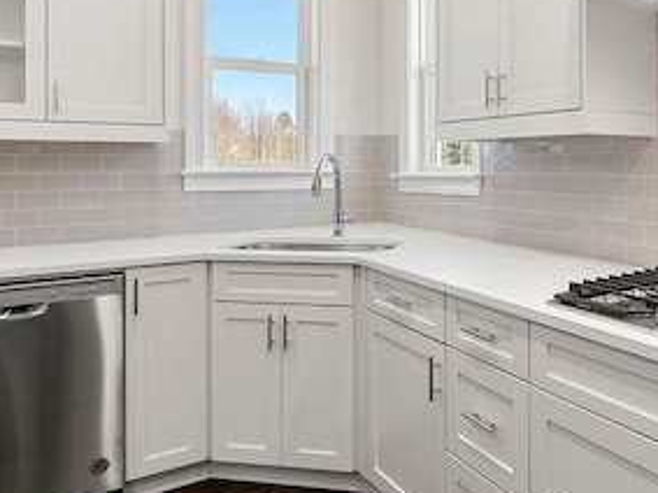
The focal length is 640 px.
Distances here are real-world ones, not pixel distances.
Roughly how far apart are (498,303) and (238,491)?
1.59 m

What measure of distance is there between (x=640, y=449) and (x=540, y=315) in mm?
382

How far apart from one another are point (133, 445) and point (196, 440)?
227 millimetres

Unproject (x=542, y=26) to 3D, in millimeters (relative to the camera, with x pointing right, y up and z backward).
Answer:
(693, 715, -1915)

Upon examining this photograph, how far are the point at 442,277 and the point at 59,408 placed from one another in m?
1.48

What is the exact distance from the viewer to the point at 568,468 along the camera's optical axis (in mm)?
1526

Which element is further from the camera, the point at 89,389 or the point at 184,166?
the point at 184,166

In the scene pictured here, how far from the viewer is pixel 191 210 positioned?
3380mm

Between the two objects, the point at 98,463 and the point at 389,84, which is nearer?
the point at 98,463

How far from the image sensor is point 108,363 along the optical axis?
105 inches

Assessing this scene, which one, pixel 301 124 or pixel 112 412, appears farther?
pixel 301 124

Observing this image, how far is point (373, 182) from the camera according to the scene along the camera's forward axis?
376cm

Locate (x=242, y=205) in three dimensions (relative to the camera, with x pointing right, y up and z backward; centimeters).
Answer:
(-40, 23, -348)

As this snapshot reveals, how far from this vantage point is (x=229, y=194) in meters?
3.44

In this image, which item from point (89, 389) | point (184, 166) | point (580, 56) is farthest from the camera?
point (184, 166)

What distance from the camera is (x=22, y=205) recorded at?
3.10 meters

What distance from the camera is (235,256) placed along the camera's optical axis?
2.72 meters

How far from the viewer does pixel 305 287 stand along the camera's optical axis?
8.70 feet

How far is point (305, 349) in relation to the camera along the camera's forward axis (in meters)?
2.68

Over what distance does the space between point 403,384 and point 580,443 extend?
0.88 metres

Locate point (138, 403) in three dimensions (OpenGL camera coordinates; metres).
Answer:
(-0.67, -0.57, -2.74)

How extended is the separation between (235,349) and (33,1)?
1.58 m

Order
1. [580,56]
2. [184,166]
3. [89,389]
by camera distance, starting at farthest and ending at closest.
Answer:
[184,166] → [89,389] → [580,56]
